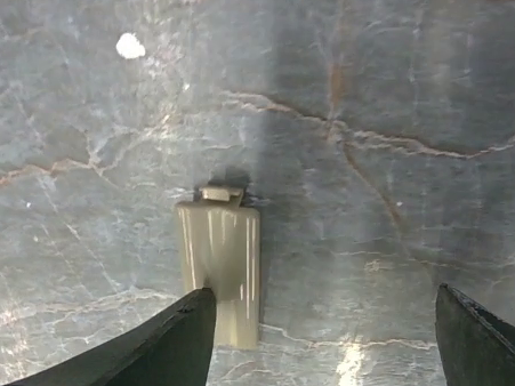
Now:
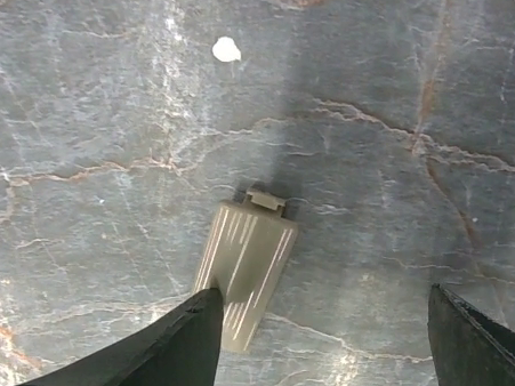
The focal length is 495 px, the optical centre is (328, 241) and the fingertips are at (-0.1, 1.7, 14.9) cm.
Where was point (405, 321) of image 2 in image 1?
[342, 308]
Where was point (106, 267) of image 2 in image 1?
[42, 270]
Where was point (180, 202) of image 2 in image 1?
[106, 202]
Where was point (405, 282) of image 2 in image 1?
[337, 270]
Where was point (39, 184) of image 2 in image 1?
out of view
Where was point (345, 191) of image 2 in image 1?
[266, 182]
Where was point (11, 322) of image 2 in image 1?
out of view
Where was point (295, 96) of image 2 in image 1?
[204, 89]
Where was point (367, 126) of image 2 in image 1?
[279, 115]
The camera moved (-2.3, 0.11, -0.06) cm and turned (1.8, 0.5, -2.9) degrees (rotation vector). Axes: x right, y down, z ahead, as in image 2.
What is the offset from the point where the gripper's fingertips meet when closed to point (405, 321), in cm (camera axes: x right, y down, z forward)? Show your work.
Same point in image 1: (342, 308)
Lens distortion: small
Corrected for the turn = (342, 308) rotated by (-1.8, -0.5, 2.9) degrees = (334, 324)
Shift in x = 334 - 405 = -71 px
Pixels from centre = 334 - 328 = 6 px
Depth = (focal length * move right - pixels from centre * move ahead) / shift = (495 * (-2.3) - 6 * (-0.06)) / (-71) = (-1138.5 - (-0.36)) / (-71) = -1138.14 / (-71) = 16.0 cm
Right of the camera = (x - centre x) * depth / focal length = (405 - 328) * 16.0 / 495 = 2.5 cm
Down from the camera = (y - centre y) * depth / focal length = (321 - 241) * 16.0 / 495 = 2.6 cm
Offset = (right, down, depth) - fingertips = (2.5, 2.6, 16.0) - (-0.1, 1.7, 14.9) = (2.6, 0.9, 1.1) cm
Would the fingertips close on that exact spot? maybe
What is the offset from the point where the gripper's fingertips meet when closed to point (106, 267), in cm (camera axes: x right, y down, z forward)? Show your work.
Same point in image 1: (42, 270)
Lens distortion: small
Corrected for the turn = (42, 270) rotated by (-1.8, -0.5, 2.9) degrees = (34, 271)
Shift in x = 34 - 106 = -72 px
Pixels from centre = 34 - 328 = -294 px
Depth = (focal length * move right - pixels from centre * move ahead) / shift = (495 * (-2.3) - (-294) * (-0.06)) / (-72) = (-1138.5 - 17.64) / (-72) = -1156.14 / (-72) = 16.1 cm
Right of the camera = (x - centre x) * depth / focal length = (106 - 328) * 16.1 / 495 = -7.2 cm
Down from the camera = (y - centre y) * depth / focal length = (267 - 241) * 16.1 / 495 = 0.8 cm
Offset = (right, down, depth) - fingertips = (-7.2, 0.8, 16.1) - (-0.1, 1.7, 14.9) = (-7.1, -0.9, 1.2) cm
Would the fingertips close on that exact spot? no
